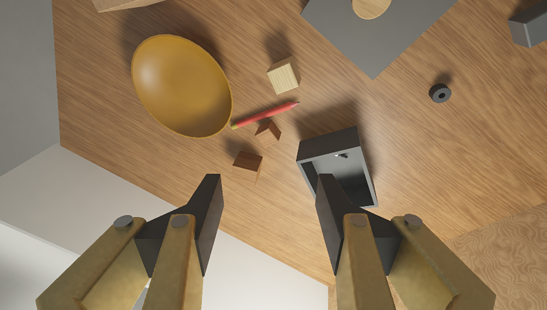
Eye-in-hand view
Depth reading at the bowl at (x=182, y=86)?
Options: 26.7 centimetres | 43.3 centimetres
43.3 centimetres
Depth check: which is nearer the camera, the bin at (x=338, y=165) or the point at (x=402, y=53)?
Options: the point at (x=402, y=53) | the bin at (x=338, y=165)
the point at (x=402, y=53)
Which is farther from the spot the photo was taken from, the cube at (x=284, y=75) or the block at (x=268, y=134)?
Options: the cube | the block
the block
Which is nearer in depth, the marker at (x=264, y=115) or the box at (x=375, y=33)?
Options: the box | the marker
the box
